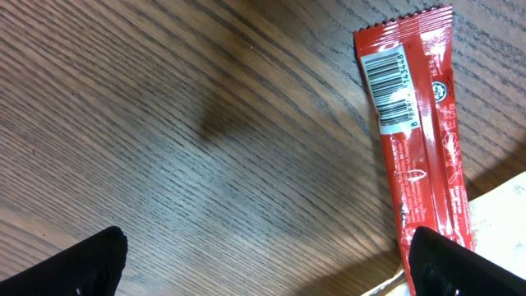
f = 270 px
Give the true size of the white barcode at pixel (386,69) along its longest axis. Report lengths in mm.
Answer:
33 mm.
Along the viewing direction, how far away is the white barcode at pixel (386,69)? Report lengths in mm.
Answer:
103 mm from the camera.
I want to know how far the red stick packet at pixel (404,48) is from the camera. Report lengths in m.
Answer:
Its depth is about 0.100 m.
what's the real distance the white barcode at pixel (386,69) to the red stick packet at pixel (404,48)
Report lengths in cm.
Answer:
It comes to 0.9 cm.
